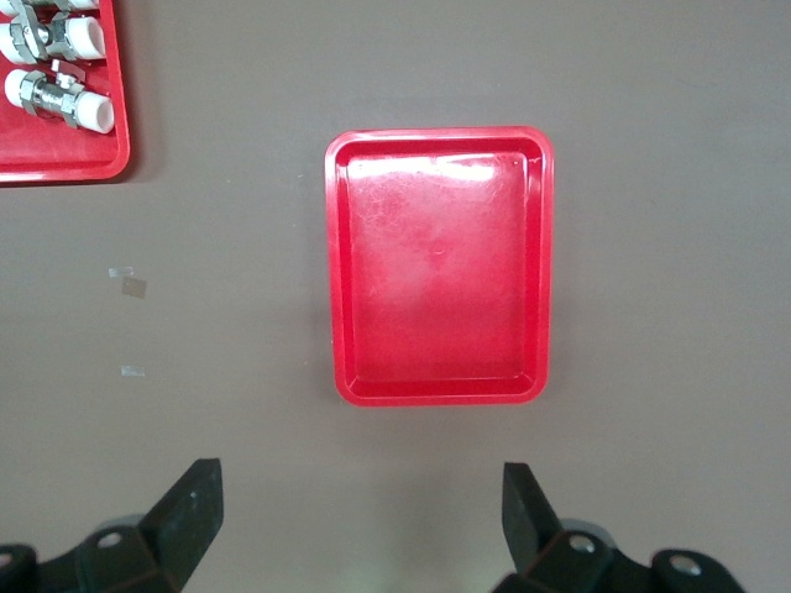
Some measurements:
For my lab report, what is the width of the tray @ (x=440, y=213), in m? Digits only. 0.260
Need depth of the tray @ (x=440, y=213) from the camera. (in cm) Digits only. 58.3
